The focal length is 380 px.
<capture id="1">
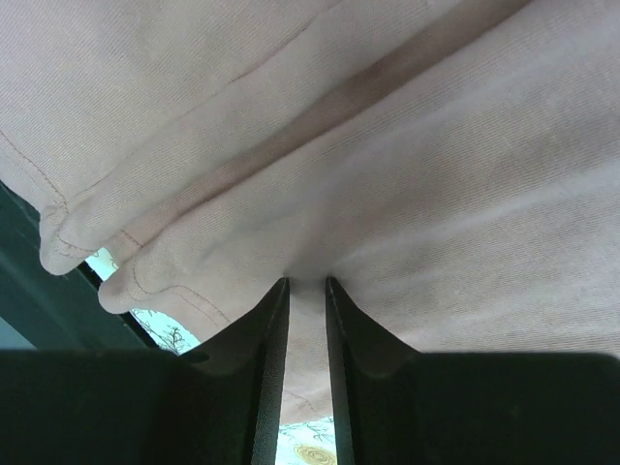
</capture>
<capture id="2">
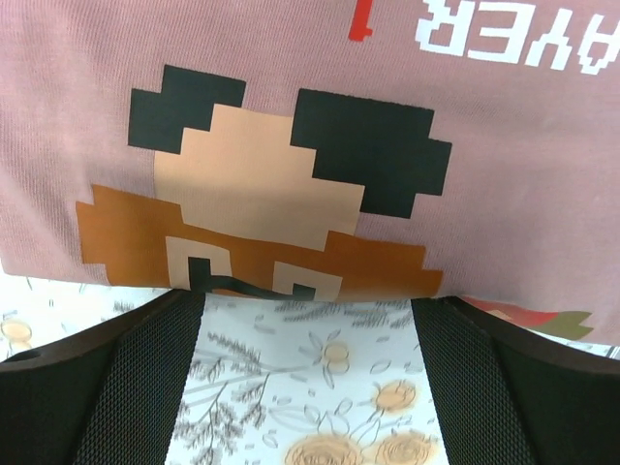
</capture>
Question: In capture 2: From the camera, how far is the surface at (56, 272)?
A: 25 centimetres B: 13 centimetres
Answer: B

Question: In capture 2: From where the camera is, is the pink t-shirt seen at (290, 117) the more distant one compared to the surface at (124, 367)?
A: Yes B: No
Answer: A

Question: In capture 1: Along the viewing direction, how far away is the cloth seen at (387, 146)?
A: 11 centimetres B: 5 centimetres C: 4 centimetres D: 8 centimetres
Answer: A

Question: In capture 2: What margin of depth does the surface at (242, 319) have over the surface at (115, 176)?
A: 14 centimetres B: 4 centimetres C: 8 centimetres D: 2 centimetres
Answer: B

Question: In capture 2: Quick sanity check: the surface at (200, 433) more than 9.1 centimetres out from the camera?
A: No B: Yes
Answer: B

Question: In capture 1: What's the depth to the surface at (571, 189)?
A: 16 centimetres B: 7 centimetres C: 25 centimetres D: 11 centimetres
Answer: D

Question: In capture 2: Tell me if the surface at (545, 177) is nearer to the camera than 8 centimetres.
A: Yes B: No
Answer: B

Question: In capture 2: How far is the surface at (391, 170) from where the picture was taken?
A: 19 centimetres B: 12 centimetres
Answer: B

